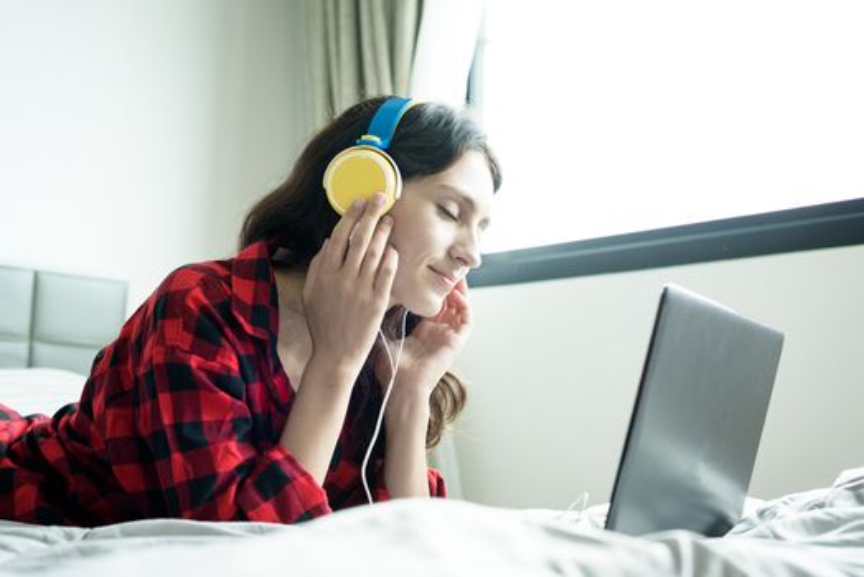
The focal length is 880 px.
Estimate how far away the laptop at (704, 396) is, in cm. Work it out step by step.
Edges: (693, 292), (633, 535)
Real span ≈ 26.8 cm
Apparent span = sqrt((693 - 633)^2 + (535 - 292)^2) = 250 px
Distance = focal length * real span / apparent span = 880 * 26.8 / 250 = 94.3 cm
